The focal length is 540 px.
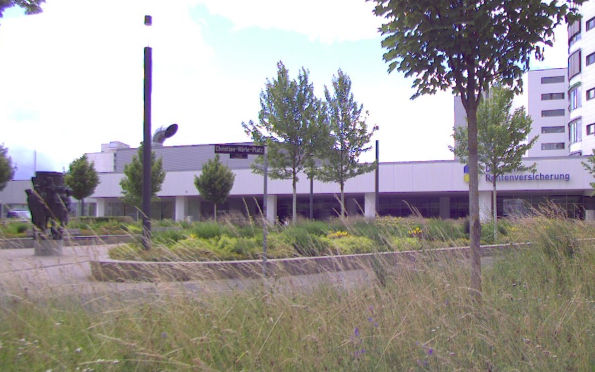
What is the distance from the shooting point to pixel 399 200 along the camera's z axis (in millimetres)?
57226

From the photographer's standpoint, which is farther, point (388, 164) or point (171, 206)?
point (171, 206)

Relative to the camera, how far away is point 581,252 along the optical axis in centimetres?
717

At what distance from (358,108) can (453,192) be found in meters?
26.9

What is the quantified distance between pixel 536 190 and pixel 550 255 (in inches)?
1567

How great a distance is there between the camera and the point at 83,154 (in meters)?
40.0

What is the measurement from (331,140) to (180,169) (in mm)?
35494

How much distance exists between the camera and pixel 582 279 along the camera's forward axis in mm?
6834

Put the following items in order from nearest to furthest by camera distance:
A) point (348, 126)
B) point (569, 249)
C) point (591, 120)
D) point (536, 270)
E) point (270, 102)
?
point (536, 270) < point (569, 249) < point (270, 102) < point (348, 126) < point (591, 120)

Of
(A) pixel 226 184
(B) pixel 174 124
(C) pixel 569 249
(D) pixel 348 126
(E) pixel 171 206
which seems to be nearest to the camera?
(C) pixel 569 249

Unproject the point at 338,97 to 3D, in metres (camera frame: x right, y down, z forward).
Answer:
(1.82, -3.67, 23.59)

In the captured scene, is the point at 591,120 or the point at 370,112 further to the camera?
the point at 591,120

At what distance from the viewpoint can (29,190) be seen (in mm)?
24189

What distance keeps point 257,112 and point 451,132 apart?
24.7 feet

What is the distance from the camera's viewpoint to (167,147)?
66.3 m

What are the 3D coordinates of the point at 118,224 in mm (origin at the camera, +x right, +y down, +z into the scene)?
(-10975, 2359, 35614)

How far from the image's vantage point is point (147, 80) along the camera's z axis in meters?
14.3

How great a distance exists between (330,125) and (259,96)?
3.10 meters

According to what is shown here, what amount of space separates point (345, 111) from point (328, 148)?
68.9 inches

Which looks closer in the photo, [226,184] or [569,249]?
[569,249]

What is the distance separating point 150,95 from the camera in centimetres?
1437

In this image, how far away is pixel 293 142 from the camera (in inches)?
834

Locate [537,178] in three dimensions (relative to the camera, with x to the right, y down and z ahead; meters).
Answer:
(18.36, -0.63, 39.46)
